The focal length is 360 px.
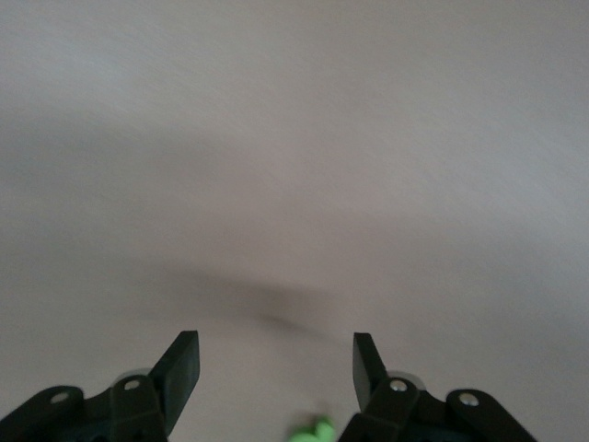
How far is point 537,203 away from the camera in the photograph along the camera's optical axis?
18.8 cm

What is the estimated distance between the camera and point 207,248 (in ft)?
0.64

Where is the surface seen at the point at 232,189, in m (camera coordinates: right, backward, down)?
(-0.035, -0.189, -0.019)

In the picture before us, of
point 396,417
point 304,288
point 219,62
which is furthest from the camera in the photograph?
point 304,288

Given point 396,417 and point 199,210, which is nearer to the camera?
point 396,417

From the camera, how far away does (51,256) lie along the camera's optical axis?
0.20 m

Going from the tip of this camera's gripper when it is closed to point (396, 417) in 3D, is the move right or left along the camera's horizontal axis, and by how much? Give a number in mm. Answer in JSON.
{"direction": "right", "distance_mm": 36}

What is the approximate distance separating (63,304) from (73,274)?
19mm

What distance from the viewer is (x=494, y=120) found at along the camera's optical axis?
181 mm

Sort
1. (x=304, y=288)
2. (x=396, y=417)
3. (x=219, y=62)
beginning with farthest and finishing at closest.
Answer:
1. (x=304, y=288)
2. (x=219, y=62)
3. (x=396, y=417)

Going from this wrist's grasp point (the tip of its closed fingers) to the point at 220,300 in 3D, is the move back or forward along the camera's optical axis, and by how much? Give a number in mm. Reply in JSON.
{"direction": "forward", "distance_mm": 36}

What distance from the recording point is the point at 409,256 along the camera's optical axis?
0.19 m

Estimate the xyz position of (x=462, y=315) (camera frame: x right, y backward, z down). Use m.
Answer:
(0.093, -0.200, 0.051)

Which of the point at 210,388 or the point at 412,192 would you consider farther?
the point at 210,388

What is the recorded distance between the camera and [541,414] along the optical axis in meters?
0.21

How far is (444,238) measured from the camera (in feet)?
0.63

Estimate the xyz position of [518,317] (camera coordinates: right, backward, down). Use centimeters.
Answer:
(12.5, -20.0, 5.2)

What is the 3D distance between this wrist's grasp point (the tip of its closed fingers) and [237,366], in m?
0.05

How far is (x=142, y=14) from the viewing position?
17.4 centimetres

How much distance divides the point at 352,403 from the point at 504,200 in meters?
0.14

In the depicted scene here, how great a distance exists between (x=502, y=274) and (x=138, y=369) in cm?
21.4

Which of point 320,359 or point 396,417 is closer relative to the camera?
point 396,417

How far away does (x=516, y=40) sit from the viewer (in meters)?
0.17

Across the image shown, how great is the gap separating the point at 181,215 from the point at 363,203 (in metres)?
0.10

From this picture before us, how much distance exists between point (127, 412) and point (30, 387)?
173mm

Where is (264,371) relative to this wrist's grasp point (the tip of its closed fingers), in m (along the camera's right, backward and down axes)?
(-0.009, -0.044, 0.023)

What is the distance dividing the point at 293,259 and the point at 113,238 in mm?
100
